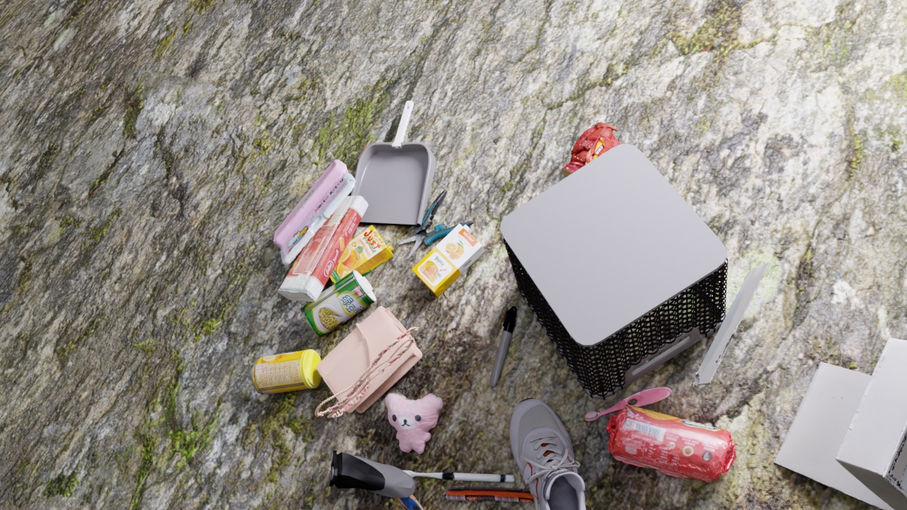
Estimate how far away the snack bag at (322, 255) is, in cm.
117.6
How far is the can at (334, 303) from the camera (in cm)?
115.2
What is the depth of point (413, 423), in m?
1.013
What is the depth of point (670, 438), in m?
0.870
